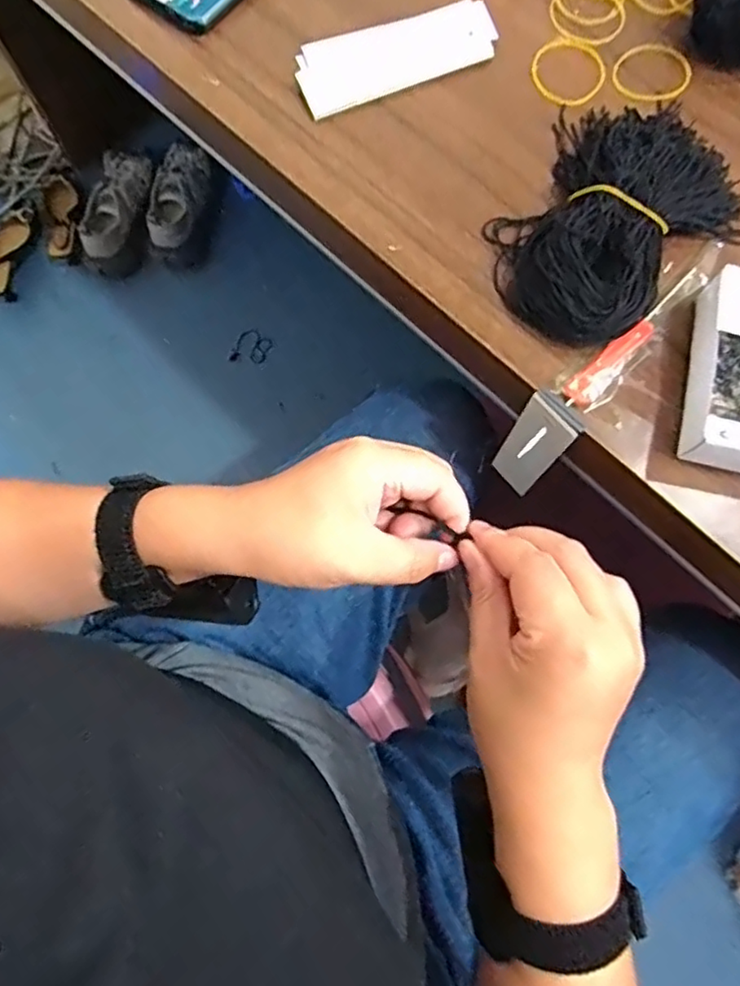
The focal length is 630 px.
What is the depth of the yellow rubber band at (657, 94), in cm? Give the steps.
Endpoints: (611, 73), (692, 73)
Actual size ≈ 5.3 cm
Apparent size = 692 - 611 = 81 px
Depth = focal length * actual size / apparent size = 630 * 5.3 / 81 = 41.2 cm
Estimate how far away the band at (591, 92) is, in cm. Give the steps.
Endpoints: (529, 72), (606, 72)
Actual size ≈ 5.0 cm
Apparent size = 606 - 529 = 77 px
Depth = focal length * actual size / apparent size = 630 * 5.0 / 77 = 40.9 cm
